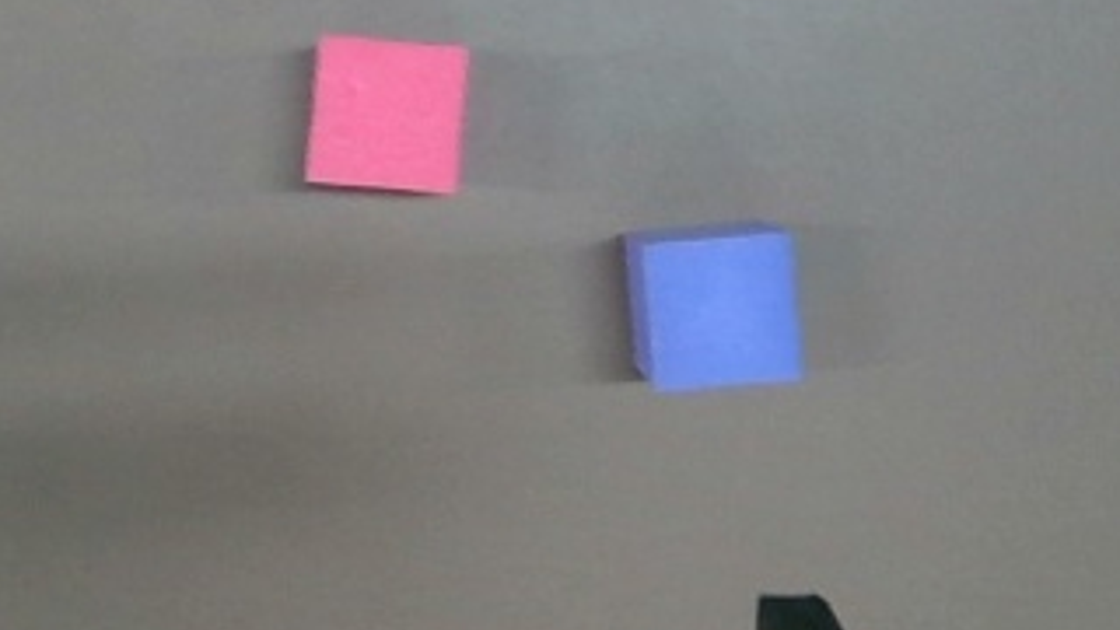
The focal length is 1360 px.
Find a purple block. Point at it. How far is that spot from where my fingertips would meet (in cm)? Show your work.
Where the fingertips would meet: at (360, 624), depth ≈ 16.4 cm
Purple block: at (715, 285), depth ≈ 54.0 cm
Ahead = object depth − fingertip depth = 54.0 − 16.4 = 37.6 cm
Right of the fingertips ≈ 11.7 cm
Down from the fingertips ≈ 0.1 cm
Distance = √(ahead² + right² + down²) = √(37.6² + 11.7² + 0.1²) = 39.4 cm
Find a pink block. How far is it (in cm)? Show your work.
Position in the image: (390, 99)
Edges: (313, 109), (460, 120)
Span in pixels = √((460 − 313)² + (120 − 109)²) = 147 px
True span ≈ 5.8 cm
Depth = focal length × true span ÷ span in pixels = 1360 × 5.8 ÷ 147 = 53.7 cm
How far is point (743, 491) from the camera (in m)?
0.601
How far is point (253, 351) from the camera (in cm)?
59.8
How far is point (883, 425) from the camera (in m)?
0.600
